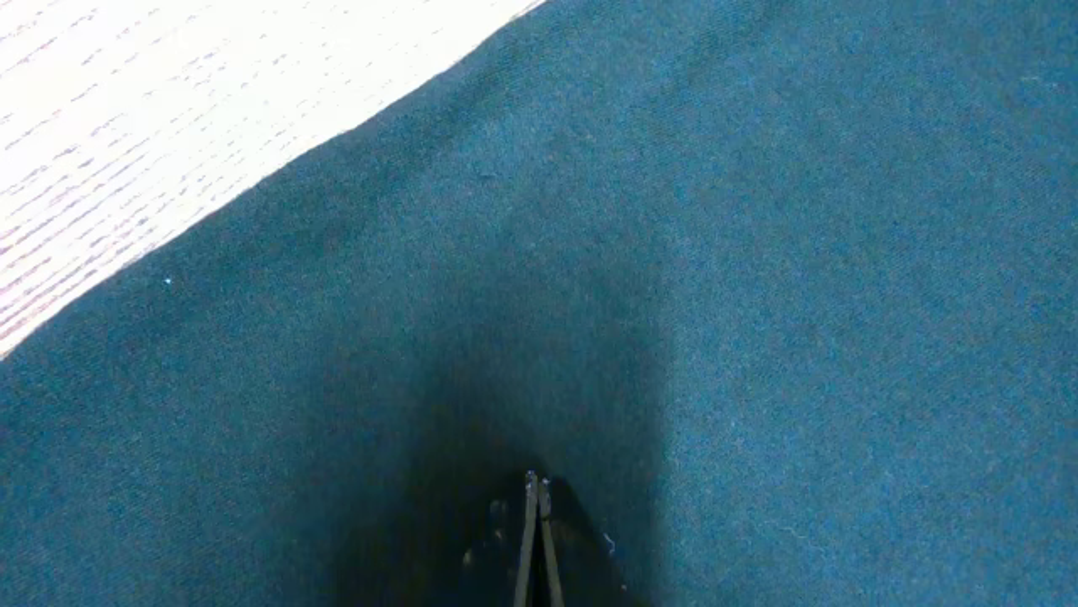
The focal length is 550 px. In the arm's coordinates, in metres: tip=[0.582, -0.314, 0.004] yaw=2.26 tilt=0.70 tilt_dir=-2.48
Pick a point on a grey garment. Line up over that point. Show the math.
Grey garment: pixel (671, 267)
Spot straight below the gripper: (534, 494)
Error right in the picture ≈ 0.028 m
Error up in the picture ≈ 0.045 m
Picture right, in the arm's axes = (cos(yaw), sin(yaw)) = (cos(2.26), sin(2.26)) = (-0.636, 0.772)
Picture up, in the arm's axes = (-sin(yaw), cos(yaw)) = (-0.772, -0.636)
Move = error right * picture right + error up * picture up = 0.028 * (-0.636, 0.772) + 0.045 * (-0.772, -0.636) = (-0.053, -0.007) m
New position = tip + move = (0.582, -0.314) + (-0.053, -0.007) = (0.529, -0.321) m
Distance to move = sqrt((-0.053)^2 + (-0.007)^2) = 0.053 m
Already lined up (within 0.02 m)? 0.053 >= 0.02, so no
